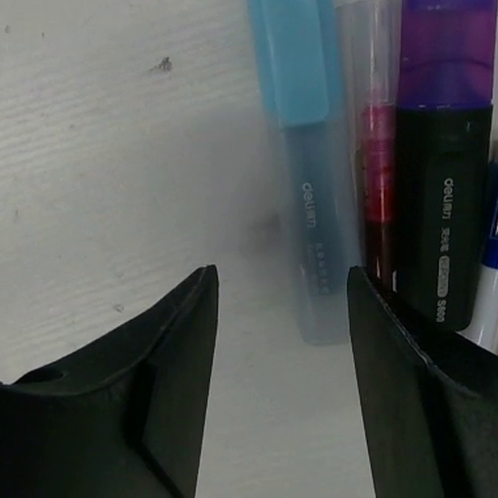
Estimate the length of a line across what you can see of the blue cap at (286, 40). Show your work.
Real span ≈ 2.3 cm
Endpoints: (255, 46), (336, 33)
Span in pixels = √((336 - 255)² + (46 - 33)²) = 82 px
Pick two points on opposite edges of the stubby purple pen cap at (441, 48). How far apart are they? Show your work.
Real span ≈ 2.6 cm
Endpoints: (401, 46), (494, 51)
Span in pixels = √((494 - 401)² + (51 - 46)²) = 93 px
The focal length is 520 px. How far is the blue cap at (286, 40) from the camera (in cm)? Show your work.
Distance from the camera = focal length × real span / span in pixels = 520 × 2.3 / 82 = 14.6 cm
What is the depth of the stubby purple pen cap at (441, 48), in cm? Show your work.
Distance from the camera = focal length × real span / span in pixels = 520 × 2.6 / 93 = 14.5 cm
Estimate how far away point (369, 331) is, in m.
0.111
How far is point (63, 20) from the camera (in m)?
0.151
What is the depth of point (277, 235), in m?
0.169
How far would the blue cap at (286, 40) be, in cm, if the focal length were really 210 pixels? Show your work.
Distance from the camera = focal length × real span / span in pixels = 210 × 2.3 / 82 = 5.9 cm
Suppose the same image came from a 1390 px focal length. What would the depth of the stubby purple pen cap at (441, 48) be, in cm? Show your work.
Distance from the camera = focal length × real span / span in pixels = 1390 × 2.6 / 93 = 38.9 cm
